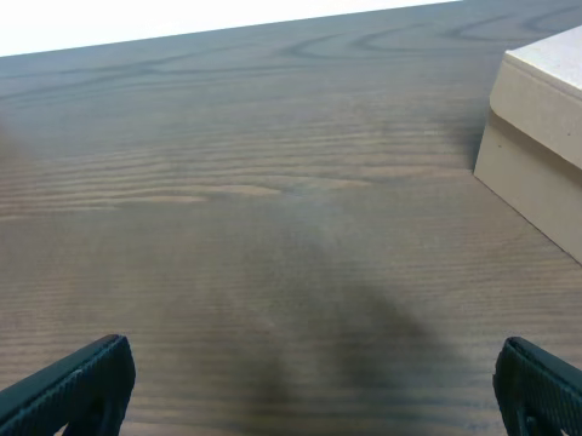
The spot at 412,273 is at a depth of 25.2 cm.
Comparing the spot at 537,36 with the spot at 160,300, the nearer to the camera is the spot at 160,300.
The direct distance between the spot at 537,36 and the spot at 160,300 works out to 48.4 cm.
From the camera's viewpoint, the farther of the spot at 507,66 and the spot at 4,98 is the spot at 4,98.
